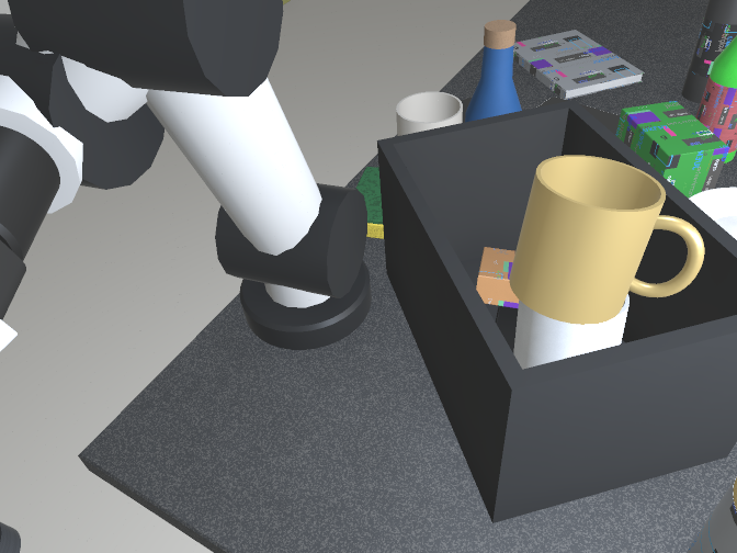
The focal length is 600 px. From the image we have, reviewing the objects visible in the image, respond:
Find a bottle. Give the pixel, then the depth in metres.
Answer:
[736, 82], 0.715 metres

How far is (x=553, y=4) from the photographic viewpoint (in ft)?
4.044

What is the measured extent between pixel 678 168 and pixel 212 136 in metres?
0.551

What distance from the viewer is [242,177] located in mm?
440

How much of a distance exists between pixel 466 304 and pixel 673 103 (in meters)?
0.543

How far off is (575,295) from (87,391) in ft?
4.800

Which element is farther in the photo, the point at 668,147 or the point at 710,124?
the point at 710,124

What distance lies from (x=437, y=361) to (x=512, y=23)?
33.6 centimetres

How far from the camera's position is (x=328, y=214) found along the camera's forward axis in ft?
1.740

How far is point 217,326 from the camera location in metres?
0.640

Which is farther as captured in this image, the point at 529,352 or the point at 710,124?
the point at 710,124

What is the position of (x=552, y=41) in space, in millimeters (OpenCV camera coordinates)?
(322, -414, 1069)

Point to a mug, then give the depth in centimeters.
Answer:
(590, 243), 40.5 centimeters

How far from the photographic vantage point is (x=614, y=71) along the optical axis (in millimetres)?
965

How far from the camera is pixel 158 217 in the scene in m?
2.106

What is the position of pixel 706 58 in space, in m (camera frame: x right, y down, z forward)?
(0.476, -0.306, 0.862)

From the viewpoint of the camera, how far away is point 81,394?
1.552 meters

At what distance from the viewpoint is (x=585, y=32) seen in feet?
3.679

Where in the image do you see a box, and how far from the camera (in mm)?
[673, 145], 704 mm

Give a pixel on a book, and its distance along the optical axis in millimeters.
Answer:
[574, 64], 996 millimeters
